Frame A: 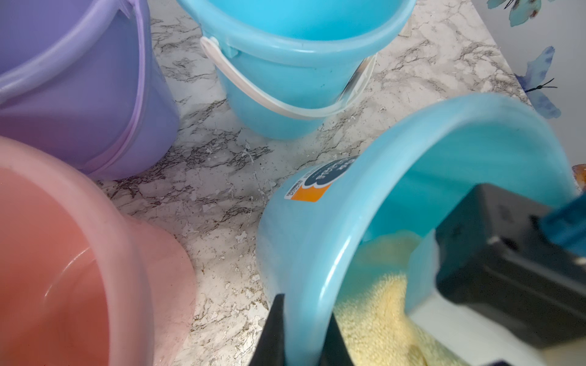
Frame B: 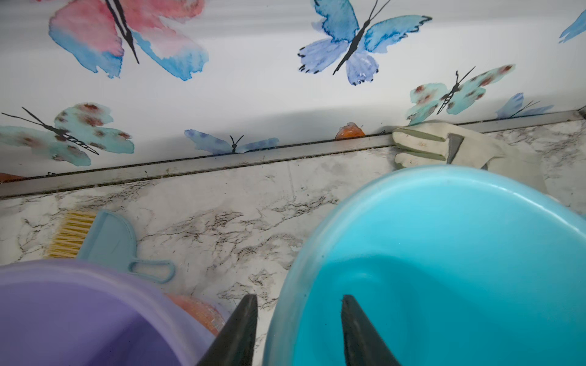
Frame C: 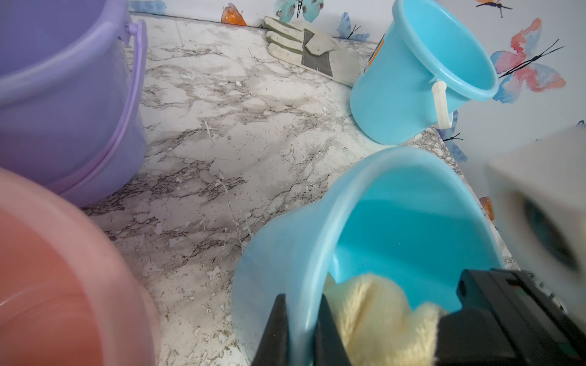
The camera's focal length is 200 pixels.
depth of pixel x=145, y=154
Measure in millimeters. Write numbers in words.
two hundred seventy-three millimetres

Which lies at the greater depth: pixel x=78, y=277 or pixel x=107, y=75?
pixel x=107, y=75

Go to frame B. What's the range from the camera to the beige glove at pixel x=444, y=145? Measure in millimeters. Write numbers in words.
three hundred fifty-one millimetres

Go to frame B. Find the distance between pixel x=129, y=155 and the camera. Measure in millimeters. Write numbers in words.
three hundred millimetres

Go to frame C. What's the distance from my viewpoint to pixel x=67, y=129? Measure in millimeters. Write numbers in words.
one hundred thirty-eight millimetres

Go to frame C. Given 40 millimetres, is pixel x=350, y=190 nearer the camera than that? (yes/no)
no

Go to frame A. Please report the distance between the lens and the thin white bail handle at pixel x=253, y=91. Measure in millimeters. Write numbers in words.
one hundred fifty-nine millimetres

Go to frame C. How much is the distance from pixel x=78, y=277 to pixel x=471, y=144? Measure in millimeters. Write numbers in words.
seven hundred sixty-seven millimetres

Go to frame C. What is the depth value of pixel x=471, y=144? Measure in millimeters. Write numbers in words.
five hundred seventy millimetres

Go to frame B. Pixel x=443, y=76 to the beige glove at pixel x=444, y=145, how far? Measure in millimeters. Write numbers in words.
one hundred seventeen millimetres

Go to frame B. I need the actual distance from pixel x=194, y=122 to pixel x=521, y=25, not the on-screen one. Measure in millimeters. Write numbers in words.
four hundred millimetres

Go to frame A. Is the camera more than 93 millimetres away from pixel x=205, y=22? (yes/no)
yes

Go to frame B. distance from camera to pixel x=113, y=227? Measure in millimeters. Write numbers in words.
two hundred seventy-three millimetres

